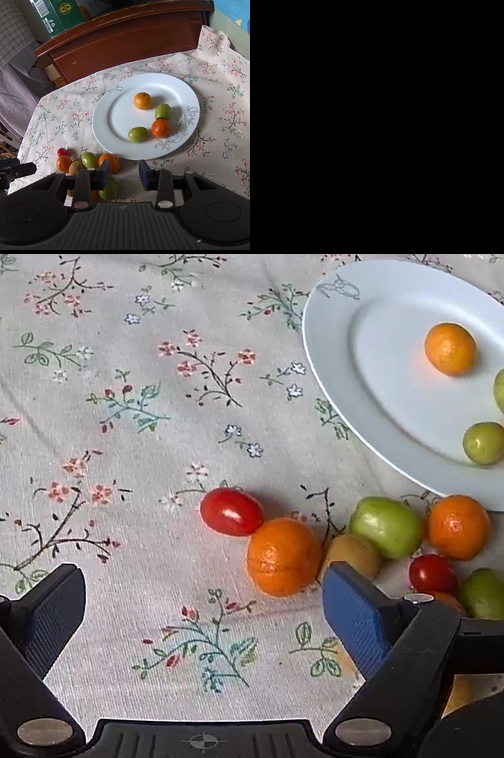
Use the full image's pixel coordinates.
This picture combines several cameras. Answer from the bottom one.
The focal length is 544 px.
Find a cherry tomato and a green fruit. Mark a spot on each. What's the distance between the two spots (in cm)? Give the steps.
Cherry tomato: at (230, 511), depth ≈ 23.0 cm
Green fruit: at (385, 525), depth ≈ 23.2 cm
Gap in the image plane ≈ 7.0 cm
Depth gap = 23.2 - 23.0 = 0.2 cm
Straight-line distance = √(gap in the image plane² + depth gap²) = √(7.0² + 0.2²) = 7.0 cm
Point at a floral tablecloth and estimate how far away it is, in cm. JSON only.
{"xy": [73, 393], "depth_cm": 27.7}
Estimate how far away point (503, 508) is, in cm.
25.7
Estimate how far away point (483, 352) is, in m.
0.342
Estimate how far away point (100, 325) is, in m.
0.308
